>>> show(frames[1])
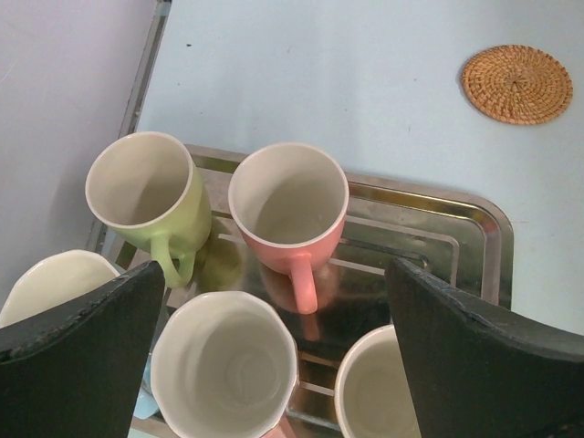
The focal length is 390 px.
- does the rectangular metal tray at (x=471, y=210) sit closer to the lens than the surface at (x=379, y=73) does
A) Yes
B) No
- A)
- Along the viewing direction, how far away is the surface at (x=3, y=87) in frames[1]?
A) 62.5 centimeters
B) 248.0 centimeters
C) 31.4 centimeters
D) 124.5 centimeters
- C)
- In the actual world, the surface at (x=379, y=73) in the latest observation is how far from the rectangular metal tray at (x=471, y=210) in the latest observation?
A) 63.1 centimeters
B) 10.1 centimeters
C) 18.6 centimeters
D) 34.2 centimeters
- C)
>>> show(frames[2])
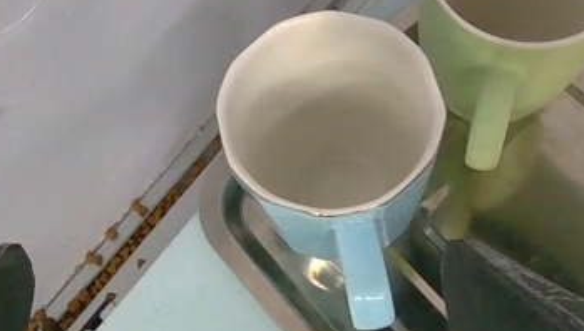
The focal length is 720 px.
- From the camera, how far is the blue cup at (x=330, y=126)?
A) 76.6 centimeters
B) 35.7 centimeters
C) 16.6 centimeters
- B)
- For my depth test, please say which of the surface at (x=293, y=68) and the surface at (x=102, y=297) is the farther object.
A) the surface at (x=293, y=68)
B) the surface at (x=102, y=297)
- B)
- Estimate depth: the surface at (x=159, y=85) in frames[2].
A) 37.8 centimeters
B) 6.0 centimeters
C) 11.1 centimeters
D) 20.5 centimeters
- A)
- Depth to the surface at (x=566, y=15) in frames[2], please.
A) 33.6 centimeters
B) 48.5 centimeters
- A)
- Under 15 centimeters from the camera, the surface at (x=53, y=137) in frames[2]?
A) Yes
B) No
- B)
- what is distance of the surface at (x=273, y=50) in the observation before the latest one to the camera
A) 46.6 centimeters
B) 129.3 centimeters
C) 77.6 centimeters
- A)
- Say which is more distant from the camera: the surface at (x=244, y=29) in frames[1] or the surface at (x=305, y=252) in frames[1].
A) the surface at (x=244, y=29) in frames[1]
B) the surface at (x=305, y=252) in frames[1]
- A)
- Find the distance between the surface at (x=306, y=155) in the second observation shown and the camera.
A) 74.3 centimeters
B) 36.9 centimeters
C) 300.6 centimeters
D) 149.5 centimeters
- B)
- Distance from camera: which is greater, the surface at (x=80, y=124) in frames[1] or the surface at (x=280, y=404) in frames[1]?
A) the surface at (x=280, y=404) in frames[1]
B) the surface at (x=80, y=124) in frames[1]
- B)
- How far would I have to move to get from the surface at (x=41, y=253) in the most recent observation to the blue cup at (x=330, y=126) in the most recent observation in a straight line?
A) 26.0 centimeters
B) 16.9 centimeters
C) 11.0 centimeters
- B)
